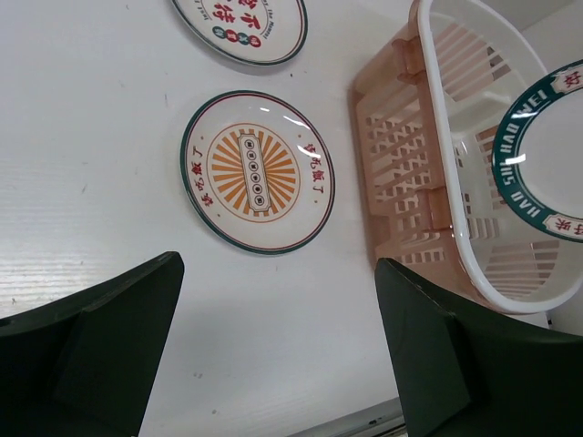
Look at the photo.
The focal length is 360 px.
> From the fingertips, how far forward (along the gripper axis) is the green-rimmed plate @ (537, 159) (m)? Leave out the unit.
0.237
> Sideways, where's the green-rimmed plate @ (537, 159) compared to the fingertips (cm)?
29.0 to the right
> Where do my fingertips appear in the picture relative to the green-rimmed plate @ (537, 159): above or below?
below
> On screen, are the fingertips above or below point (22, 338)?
above
